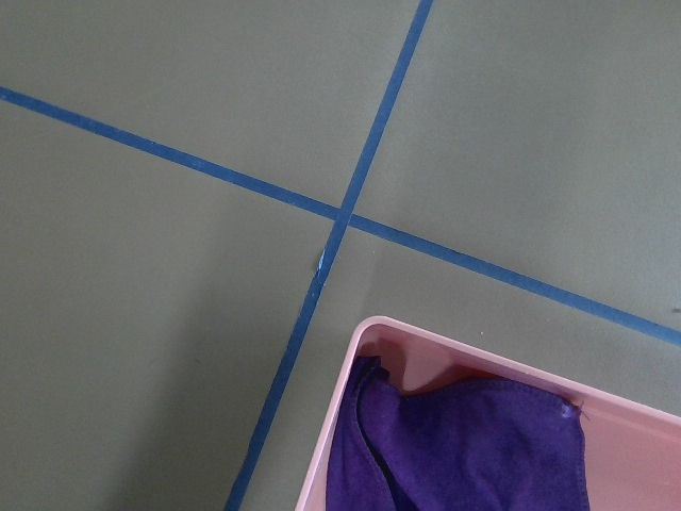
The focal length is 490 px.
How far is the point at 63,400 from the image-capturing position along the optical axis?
0.357 meters

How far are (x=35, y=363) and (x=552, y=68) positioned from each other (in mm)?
463

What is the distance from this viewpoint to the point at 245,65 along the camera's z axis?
399 mm

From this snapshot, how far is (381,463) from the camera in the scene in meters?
0.325

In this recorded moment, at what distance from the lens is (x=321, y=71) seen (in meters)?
0.398

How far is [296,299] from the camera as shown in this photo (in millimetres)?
371

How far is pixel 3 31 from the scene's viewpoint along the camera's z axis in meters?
0.401

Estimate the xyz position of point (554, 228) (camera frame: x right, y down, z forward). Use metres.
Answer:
(0.165, -0.020, 0.382)

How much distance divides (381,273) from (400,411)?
0.101 m

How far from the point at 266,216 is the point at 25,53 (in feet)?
0.792

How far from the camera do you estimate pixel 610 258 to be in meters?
0.379

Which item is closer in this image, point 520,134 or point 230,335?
point 230,335

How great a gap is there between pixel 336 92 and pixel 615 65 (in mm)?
231

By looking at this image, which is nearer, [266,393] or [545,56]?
[266,393]

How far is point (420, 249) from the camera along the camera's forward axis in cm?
37.8

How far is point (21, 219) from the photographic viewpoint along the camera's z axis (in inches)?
14.86

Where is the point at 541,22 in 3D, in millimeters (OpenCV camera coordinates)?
(166, -192, 409)

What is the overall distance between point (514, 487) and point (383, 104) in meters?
0.294

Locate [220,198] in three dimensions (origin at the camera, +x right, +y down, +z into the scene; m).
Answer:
(-0.094, -0.043, 0.382)

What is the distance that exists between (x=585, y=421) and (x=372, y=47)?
0.331 m
